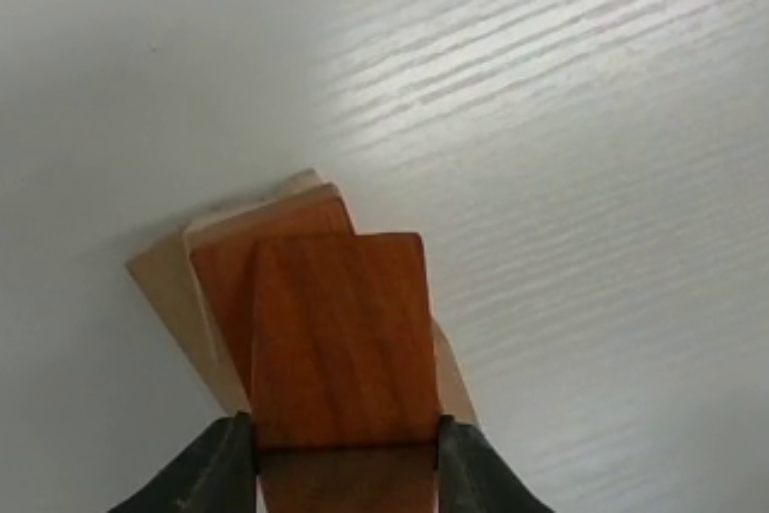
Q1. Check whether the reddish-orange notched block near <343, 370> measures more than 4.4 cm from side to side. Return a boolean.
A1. false

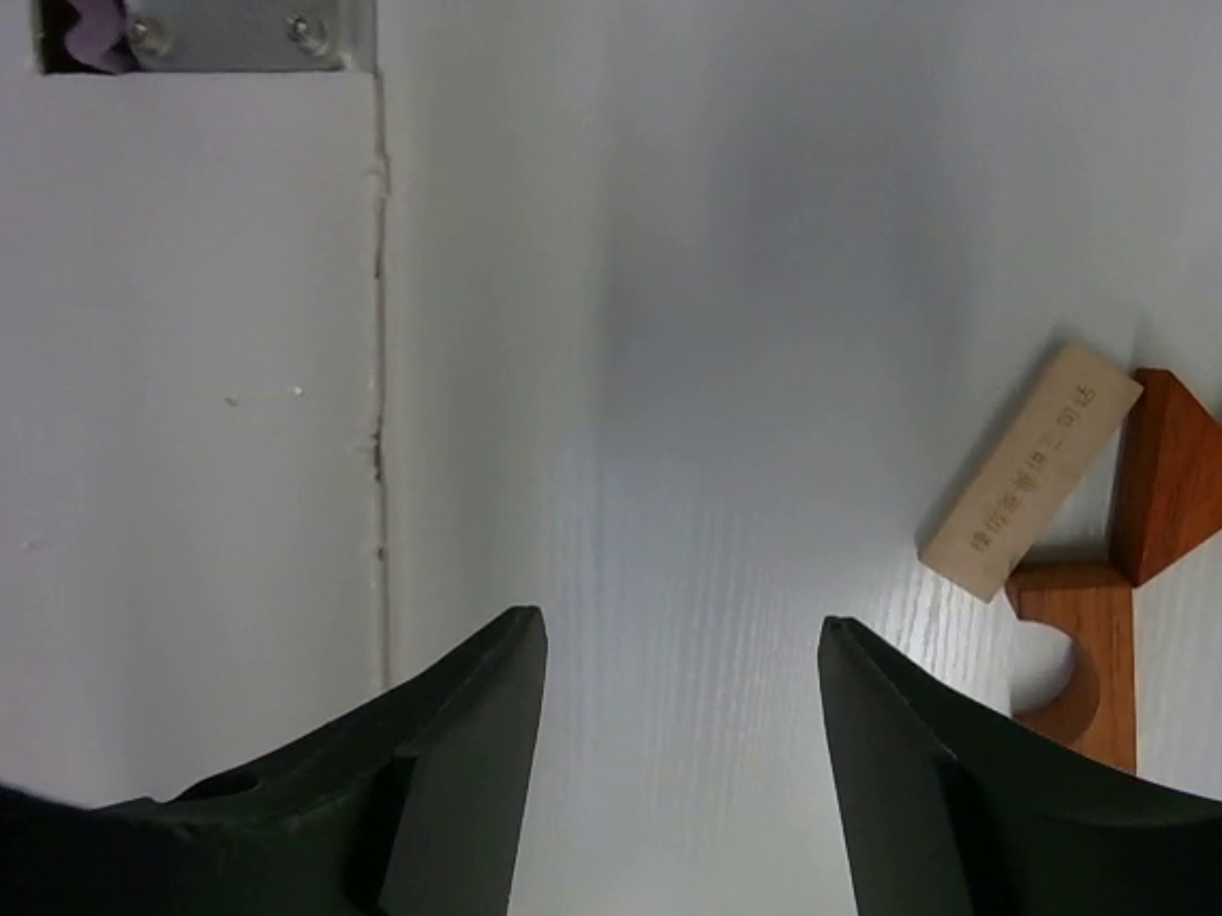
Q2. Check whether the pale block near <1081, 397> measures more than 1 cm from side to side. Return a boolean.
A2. true

